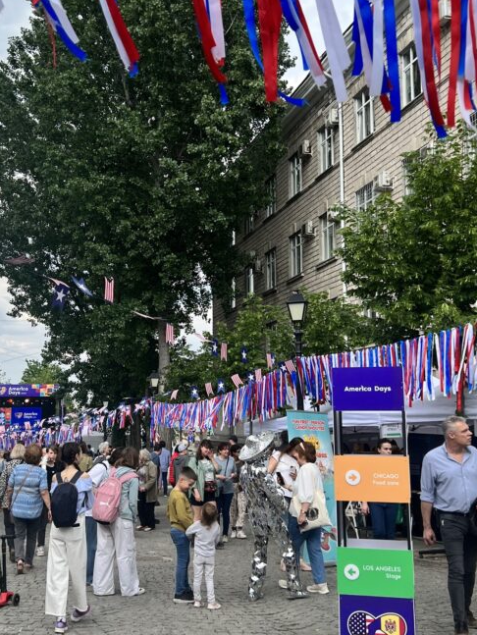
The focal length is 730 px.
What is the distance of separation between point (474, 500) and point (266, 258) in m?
26.9

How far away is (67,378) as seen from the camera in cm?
3391

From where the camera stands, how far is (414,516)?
13.7m

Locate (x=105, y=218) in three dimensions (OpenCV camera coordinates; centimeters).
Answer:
(-472, -351, 2575)

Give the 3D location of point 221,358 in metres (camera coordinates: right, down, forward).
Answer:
(-0.58, 1.35, 23.98)

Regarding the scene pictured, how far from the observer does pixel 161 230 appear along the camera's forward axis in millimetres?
25916

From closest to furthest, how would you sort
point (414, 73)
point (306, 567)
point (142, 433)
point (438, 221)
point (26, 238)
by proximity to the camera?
1. point (306, 567)
2. point (438, 221)
3. point (414, 73)
4. point (26, 238)
5. point (142, 433)

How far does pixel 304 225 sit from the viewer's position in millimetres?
28536

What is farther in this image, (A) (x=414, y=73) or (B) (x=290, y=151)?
(B) (x=290, y=151)

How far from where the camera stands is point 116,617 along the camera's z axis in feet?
25.7

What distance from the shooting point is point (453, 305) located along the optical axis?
521 inches

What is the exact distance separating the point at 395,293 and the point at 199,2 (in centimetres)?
1046

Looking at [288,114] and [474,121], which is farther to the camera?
[288,114]

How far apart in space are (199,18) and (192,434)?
23218 millimetres

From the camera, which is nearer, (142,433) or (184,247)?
(184,247)

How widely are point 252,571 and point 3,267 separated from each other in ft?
85.8

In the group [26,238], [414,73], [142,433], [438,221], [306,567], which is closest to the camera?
[306,567]

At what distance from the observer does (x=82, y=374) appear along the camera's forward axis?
33127 millimetres

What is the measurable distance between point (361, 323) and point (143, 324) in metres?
11.8

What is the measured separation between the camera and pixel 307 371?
46.0 feet

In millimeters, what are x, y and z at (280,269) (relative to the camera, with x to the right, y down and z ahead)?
(1752, -2047, 31497)

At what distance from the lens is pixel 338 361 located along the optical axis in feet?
42.4

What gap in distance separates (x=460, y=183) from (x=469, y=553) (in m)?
8.50
